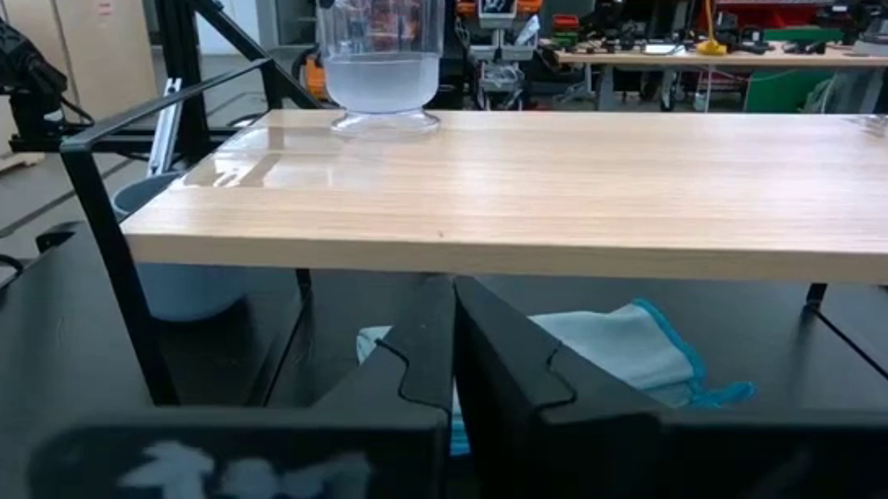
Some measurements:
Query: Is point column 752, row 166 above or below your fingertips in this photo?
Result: above
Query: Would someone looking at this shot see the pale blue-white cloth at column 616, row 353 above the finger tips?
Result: no
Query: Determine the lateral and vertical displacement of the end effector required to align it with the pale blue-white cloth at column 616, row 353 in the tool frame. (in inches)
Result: right 5.1in and down 5.8in
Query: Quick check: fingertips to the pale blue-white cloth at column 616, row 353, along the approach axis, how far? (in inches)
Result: 7.3in
